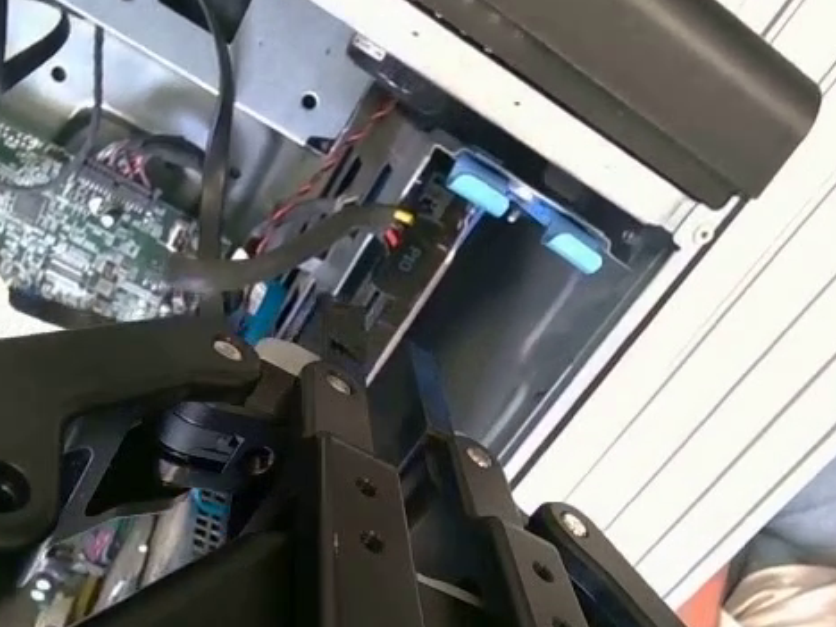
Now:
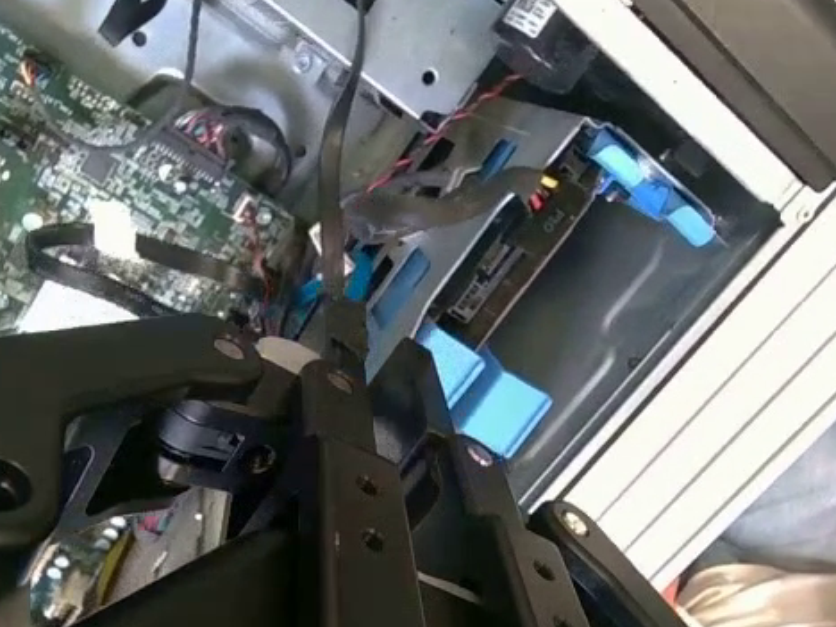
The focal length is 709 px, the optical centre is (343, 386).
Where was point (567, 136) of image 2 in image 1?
[419, 166]
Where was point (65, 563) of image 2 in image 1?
[47, 586]
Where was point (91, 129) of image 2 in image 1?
[18, 169]
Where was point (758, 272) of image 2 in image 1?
[657, 300]
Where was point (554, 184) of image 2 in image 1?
[409, 219]
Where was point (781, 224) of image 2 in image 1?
[676, 246]
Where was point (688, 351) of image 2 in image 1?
[588, 388]
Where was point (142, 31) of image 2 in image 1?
[57, 67]
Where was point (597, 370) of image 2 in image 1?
[510, 404]
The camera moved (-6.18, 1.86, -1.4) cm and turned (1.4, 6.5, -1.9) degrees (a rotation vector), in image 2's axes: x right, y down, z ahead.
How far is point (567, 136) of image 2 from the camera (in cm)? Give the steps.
Match in image 1: (419, 166)
Lens distortion: small
With the camera's turn undone = (419, 166) rotated by (-1.4, -6.5, 1.9) degrees = (345, 187)
Disparity in x = 345 − 567 = -222 px
Pixels from centre = 345 − 343 = 2 px
Depth = (focal length × move right − pixels from centre × move ahead) ÷ disparity = (709 × (-6.18) − 2 × (-1.4)) ÷ (-222) = (-4381.62 − (-2.8)) ÷ (-222) = -4378.82 ÷ (-222) = 19.7 cm
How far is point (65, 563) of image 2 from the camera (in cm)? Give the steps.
Match in image 1: (47, 586)
Lens distortion: small
With the camera's turn undone = (47, 586) rotated by (-1.4, -6.5, 1.9) degrees = (-63, 605)
Disparity in x = -63 − 65 = -128 px
Pixels from centre = -63 − 343 = -406 px
Depth = (focal length × move right − pixels from centre × move ahead) ÷ disparity = (709 × (-6.18) − (-406) × (-1.4)) ÷ (-128) = (-4381.62 − 568.4) ÷ (-128) = -4950.02 ÷ (-128) = 38.7 cm
